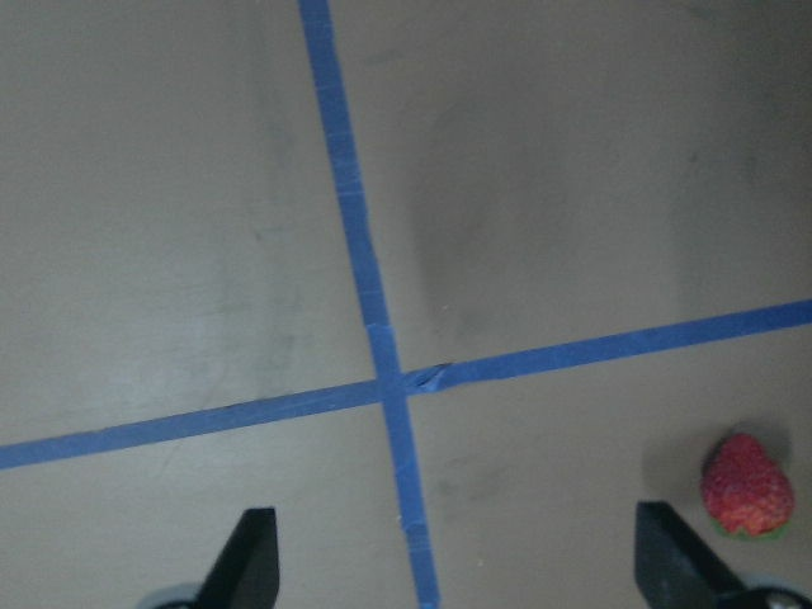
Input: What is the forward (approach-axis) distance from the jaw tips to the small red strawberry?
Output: 0.059 m.
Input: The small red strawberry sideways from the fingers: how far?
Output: Right 0.115 m.
